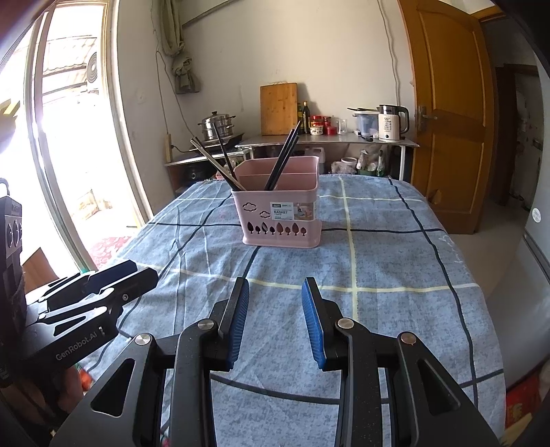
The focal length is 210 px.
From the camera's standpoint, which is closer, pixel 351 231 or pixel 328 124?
pixel 351 231

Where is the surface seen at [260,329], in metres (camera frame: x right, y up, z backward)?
(-0.017, -0.124, -0.246)

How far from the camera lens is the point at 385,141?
1070 mm

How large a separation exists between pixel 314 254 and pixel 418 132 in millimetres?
1329

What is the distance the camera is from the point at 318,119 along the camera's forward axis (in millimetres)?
1456

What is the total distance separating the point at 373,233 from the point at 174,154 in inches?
66.58

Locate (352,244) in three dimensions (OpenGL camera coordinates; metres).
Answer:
(0.140, -0.024, -0.359)

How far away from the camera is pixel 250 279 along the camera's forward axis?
32.2 centimetres

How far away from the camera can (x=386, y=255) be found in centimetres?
31.6

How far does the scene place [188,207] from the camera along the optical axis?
59.4 centimetres

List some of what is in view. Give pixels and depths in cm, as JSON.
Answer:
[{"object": "white electric kettle", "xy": [392, 123], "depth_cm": 100.5}, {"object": "metal counter", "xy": [330, 140], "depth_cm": 123.4}]

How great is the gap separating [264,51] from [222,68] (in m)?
0.398

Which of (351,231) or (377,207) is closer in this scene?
(351,231)

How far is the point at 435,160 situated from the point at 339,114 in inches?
32.38

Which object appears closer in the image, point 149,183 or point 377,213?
point 377,213

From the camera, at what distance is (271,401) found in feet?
0.540

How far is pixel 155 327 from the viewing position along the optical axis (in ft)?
0.821

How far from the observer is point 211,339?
0.240ft
